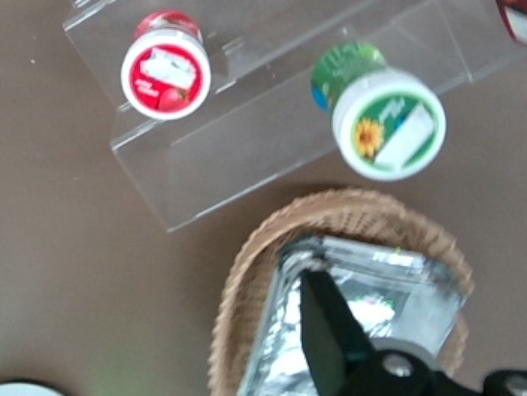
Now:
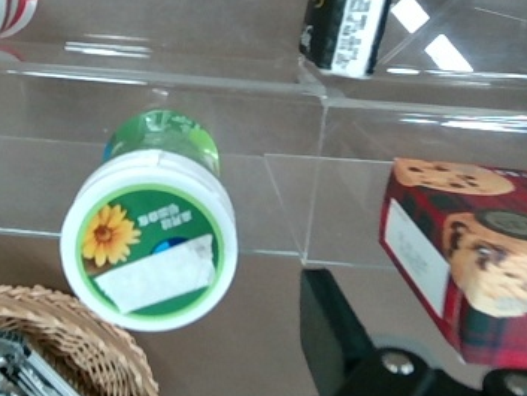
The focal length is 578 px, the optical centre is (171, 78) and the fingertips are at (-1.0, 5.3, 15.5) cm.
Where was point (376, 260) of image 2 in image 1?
[516, 51]
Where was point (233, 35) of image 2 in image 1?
out of view
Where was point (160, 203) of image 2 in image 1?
[384, 104]
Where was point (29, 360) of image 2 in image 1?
[325, 245]
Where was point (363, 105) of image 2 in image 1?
out of view
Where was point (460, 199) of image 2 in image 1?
out of view
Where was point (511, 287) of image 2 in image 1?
out of view
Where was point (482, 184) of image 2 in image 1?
out of view
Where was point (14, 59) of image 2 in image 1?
[219, 75]
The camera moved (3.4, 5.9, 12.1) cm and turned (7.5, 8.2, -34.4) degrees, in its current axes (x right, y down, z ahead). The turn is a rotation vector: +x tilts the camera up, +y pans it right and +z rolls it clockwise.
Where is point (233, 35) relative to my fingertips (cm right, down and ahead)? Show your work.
Match in image 1: out of view, so can't triangulate
Depth ≈ 32.4 cm
Right of the camera = (x − centre x) × depth ÷ focal length = (233 − 171) × 32.4 ÷ 578 = 3.5 cm
Down from the camera = (y − centre y) × depth ÷ focal length = (35 − 78) × 32.4 ÷ 578 = -2.4 cm
Offset = (right, down, depth) − fingertips = (3.5, -2.4, 32.4) − (-1.0, 5.3, 15.5) = (4.5, -7.7, 16.9) cm
Would the fingertips close on that exact spot? no
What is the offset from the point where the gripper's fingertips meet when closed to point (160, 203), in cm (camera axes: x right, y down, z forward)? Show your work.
Match in image 1: (384, 104)
Lens distortion: small
Without the rotation = (384, 104) rotated by (-7.5, -8.2, 34.4) degrees = (231, 266)
Shift in x = 231 − 160 = 71 px
Pixels from centre = 231 − 171 = 60 px
Depth = (focal length × move right − pixels from centre × move ahead) ÷ shift = (578 × 3.4 − 60 × 12.1) ÷ 71 = (1965.2 − 726) ÷ 71 = 1239.2 ÷ 71 = 17.5 cm
Right of the camera = (x − centre x) × depth ÷ focal length = (160 − 171) × 17.5 ÷ 578 = -0.3 cm
Down from the camera = (y − centre y) × depth ÷ focal length = (203 − 78) × 17.5 ÷ 578 = 3.8 cm
Offset = (right, down, depth) − fingertips = (-0.3, 3.8, 17.5) − (-1.0, 5.3, 15.5) = (0.7, -1.5, 2.0) cm
Would the fingertips close on that exact spot? no
